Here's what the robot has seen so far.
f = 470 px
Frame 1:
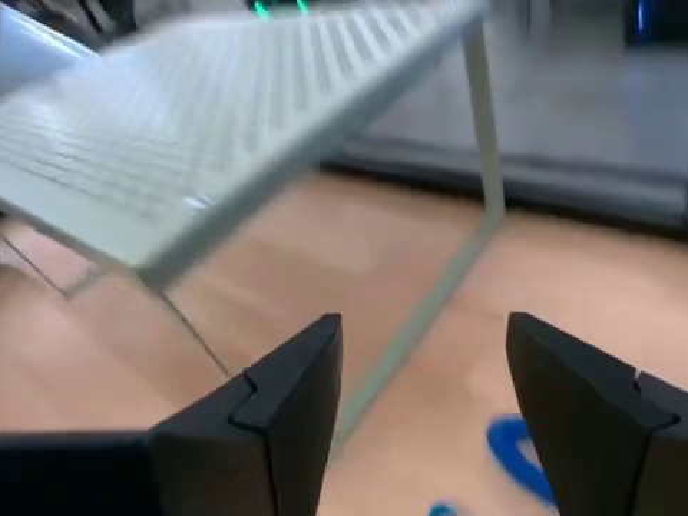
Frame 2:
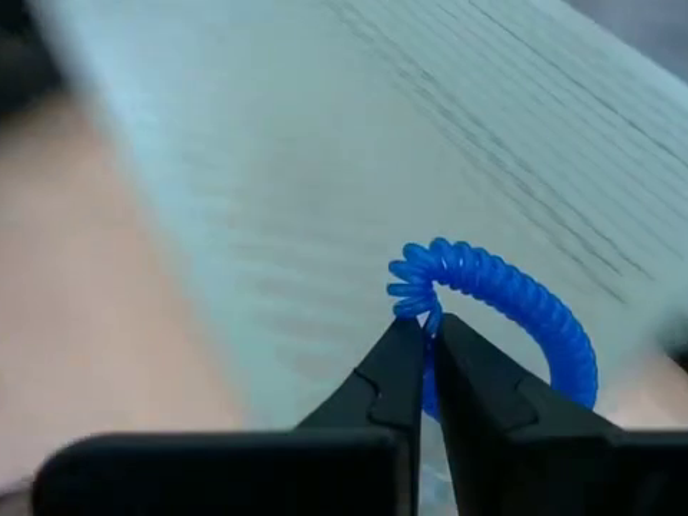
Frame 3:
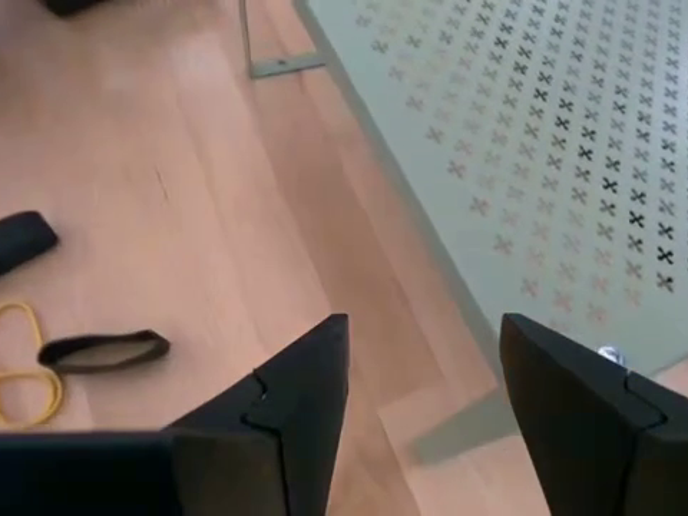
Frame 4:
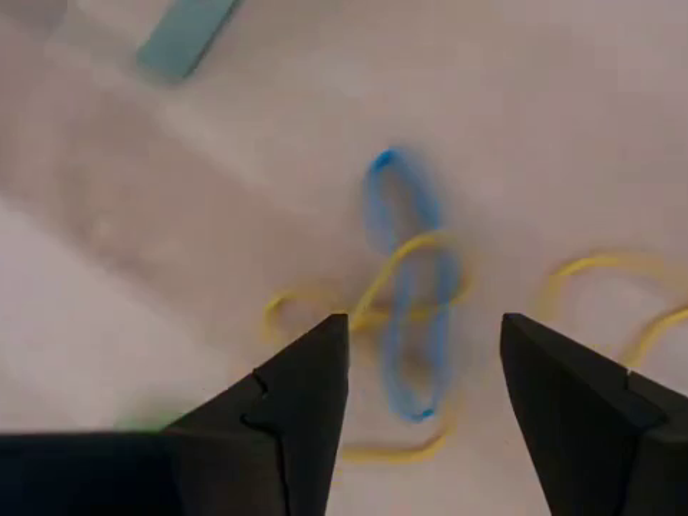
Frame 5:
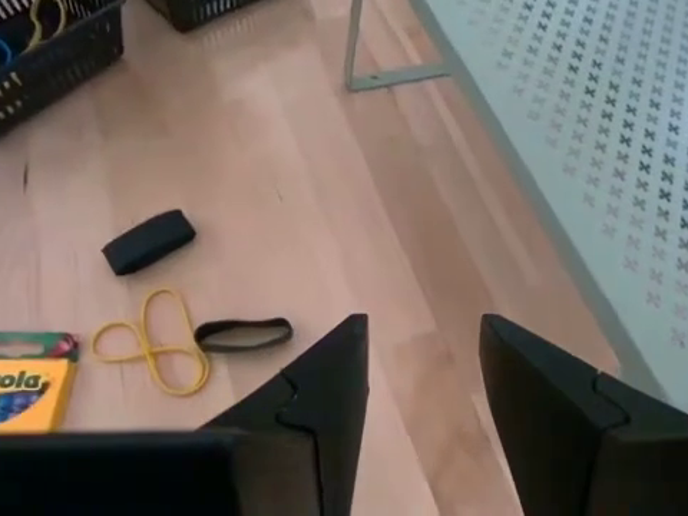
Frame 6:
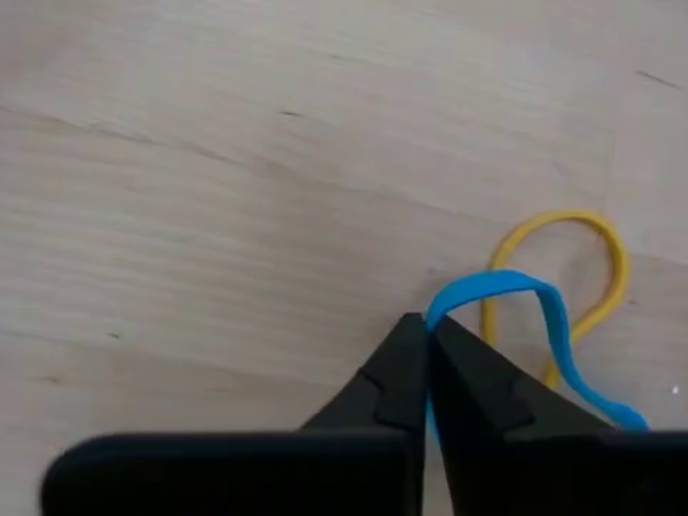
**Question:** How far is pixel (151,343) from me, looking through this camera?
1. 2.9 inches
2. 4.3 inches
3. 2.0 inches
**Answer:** 2

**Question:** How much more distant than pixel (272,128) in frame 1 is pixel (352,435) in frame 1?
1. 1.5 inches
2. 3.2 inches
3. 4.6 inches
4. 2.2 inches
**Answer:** 4

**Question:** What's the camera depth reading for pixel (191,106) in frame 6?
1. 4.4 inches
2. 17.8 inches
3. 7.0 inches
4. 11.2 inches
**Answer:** 1

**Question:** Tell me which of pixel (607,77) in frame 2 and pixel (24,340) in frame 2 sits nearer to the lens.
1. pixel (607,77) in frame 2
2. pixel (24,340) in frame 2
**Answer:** 1

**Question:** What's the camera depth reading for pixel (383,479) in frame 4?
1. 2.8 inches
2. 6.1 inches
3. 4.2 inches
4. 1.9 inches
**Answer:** 2

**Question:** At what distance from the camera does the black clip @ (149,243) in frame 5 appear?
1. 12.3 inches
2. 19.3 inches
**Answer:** 1

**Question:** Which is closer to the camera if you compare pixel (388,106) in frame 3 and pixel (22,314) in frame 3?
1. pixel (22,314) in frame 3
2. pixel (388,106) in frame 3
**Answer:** 2

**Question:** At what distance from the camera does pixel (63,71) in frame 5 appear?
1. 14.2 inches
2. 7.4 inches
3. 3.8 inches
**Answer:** 1

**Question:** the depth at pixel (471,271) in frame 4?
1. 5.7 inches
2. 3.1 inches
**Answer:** 1

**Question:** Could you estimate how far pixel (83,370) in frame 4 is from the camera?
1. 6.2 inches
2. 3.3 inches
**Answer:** 1

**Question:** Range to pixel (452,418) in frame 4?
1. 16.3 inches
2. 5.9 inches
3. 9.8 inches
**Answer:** 2

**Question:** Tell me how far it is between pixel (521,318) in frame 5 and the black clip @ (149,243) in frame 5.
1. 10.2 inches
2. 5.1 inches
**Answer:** 1

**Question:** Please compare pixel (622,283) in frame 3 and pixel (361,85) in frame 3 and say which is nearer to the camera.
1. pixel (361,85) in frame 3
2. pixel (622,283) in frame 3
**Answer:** 2

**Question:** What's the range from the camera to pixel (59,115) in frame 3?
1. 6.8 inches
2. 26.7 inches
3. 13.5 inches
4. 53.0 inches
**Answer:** 3

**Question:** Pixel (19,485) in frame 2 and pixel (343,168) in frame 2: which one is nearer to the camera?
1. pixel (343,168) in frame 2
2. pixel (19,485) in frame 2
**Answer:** 1

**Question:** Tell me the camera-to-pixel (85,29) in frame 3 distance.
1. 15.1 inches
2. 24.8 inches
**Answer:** 1

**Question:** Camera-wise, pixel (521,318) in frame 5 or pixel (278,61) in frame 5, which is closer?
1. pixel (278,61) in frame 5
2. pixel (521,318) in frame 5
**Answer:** 2

